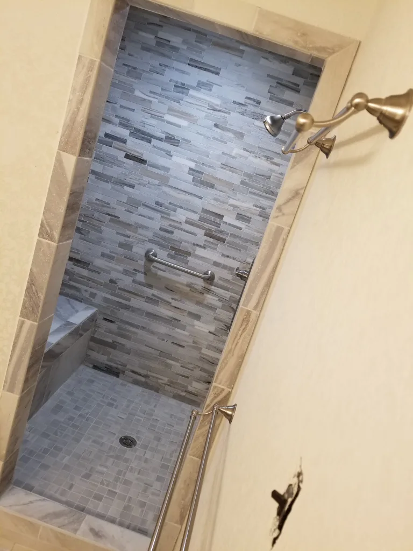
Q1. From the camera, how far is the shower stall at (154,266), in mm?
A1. From the lens, the shower stall at (154,266) is about 3352 millimetres away.

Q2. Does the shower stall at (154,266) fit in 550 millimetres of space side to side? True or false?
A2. false

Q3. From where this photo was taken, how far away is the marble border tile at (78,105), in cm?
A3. Relative to the camera, the marble border tile at (78,105) sits at a depth of 222.0 centimetres.

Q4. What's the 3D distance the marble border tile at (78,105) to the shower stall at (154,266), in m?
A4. The marble border tile at (78,105) and the shower stall at (154,266) are 1.244 metres apart.

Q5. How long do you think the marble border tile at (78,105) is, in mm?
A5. In the real world, the longest dimension of the marble border tile at (78,105) is about 305 millimetres.

